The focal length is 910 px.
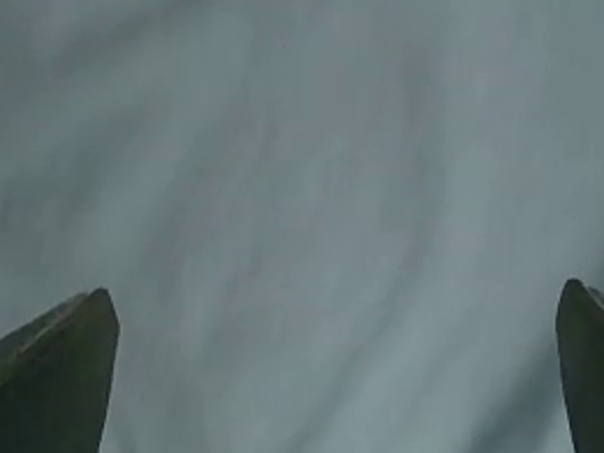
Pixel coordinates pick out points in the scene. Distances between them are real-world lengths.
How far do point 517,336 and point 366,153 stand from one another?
8.9 cm

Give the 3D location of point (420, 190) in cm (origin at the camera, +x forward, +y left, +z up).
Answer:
(30.6, -4.0, 1.2)

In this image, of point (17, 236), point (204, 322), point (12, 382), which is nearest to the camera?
point (12, 382)

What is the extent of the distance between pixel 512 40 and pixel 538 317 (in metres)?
0.10

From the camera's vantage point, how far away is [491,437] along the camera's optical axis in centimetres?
32.7

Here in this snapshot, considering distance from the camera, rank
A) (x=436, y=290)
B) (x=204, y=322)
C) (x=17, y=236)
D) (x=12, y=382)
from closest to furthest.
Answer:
(x=12, y=382) → (x=17, y=236) → (x=204, y=322) → (x=436, y=290)

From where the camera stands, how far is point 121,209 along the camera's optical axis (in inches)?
10.80

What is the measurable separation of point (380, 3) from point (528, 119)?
0.07 m

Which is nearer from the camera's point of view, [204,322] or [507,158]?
[204,322]

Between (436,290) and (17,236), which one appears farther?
(436,290)

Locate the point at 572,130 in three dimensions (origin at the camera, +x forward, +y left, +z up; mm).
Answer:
(323, -98, 35)

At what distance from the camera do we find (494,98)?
0.31 m

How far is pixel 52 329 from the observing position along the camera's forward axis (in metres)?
0.12

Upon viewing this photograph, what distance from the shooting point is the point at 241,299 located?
29.0 centimetres

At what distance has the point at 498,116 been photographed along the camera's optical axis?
312 millimetres

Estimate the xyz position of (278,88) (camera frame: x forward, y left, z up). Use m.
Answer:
(0.286, 0.007, 0.044)

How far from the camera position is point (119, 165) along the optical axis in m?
0.27

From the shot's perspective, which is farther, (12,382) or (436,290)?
(436,290)

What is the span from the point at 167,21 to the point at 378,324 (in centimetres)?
12.0

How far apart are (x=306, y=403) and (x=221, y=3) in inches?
5.18

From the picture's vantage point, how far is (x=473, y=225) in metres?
0.31

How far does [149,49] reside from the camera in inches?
10.67

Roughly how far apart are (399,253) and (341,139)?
0.144ft
